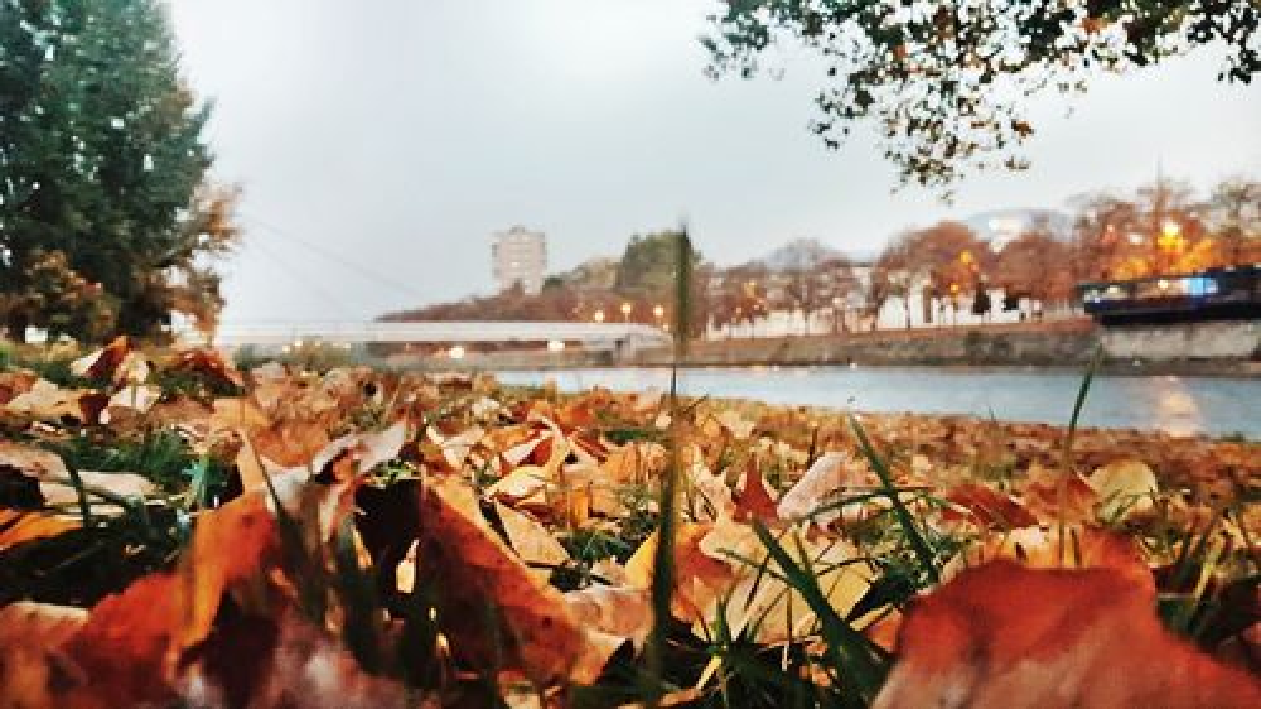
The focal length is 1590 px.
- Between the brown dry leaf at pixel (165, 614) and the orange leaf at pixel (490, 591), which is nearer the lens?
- The brown dry leaf
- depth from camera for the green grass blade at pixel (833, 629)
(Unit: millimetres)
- 596mm
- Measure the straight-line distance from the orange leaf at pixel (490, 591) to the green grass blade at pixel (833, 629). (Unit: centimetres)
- 14.0cm
